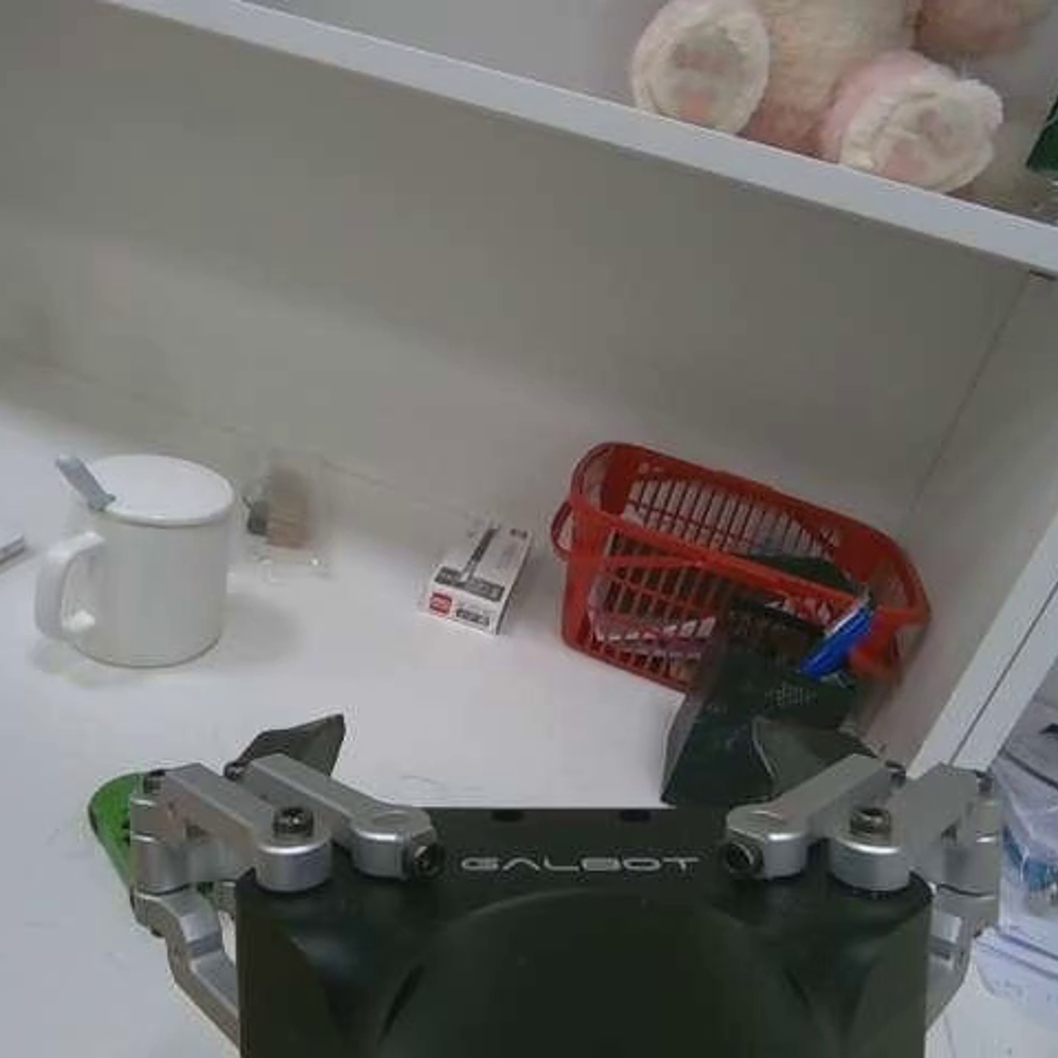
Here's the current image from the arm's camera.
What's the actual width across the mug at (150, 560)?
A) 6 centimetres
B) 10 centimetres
B)

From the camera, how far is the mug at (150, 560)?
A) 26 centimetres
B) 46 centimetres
B)

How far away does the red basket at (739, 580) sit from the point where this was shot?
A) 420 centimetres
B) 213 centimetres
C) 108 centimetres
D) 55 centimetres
D)

